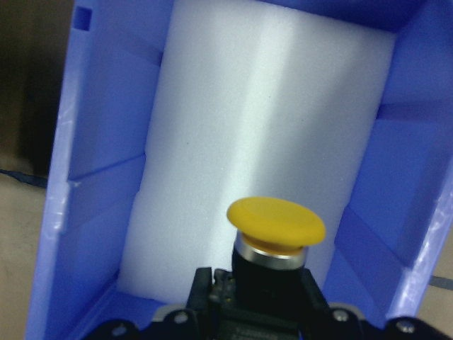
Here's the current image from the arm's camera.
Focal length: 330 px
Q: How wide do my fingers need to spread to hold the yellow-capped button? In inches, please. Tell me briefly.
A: Width-wise, the yellow-capped button comes in at 1.7 in.
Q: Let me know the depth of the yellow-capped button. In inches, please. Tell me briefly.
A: The depth of the yellow-capped button is 5.2 in.
